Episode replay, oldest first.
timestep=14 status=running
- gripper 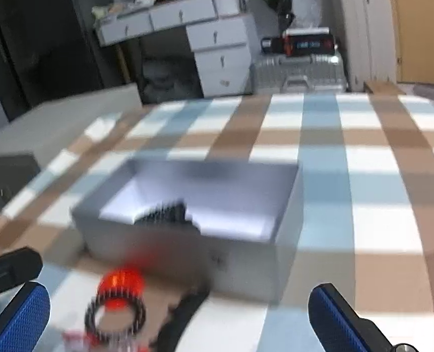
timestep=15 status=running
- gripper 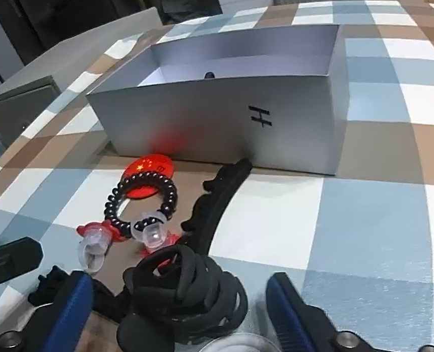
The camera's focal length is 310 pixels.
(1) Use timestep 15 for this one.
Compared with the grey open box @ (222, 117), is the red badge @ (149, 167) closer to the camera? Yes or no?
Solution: No
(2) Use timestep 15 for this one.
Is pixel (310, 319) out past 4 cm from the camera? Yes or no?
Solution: Yes
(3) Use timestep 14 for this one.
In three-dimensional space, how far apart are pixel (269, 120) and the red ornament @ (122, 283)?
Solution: 36 cm
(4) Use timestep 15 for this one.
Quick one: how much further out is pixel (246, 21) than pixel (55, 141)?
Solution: 15 cm
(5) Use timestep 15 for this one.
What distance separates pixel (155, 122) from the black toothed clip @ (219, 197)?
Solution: 8 cm
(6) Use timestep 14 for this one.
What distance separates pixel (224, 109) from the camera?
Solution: 59 cm
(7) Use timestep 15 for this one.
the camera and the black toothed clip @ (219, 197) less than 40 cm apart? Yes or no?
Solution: Yes
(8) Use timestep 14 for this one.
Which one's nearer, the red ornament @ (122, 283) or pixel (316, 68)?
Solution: The red ornament @ (122, 283)
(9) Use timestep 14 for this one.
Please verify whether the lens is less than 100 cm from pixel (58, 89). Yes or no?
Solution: No
